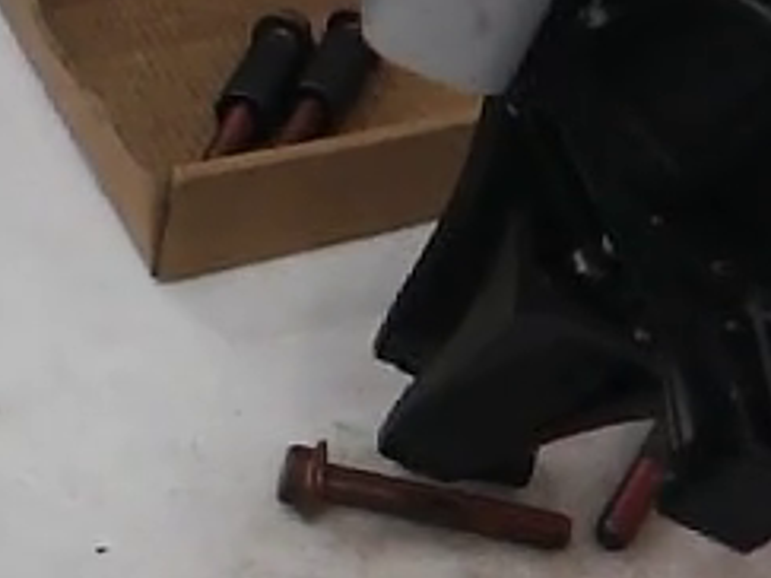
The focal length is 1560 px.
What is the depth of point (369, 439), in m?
0.409
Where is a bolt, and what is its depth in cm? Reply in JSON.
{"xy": [309, 487], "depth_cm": 38.2}
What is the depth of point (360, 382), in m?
0.421
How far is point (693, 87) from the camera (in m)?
0.258
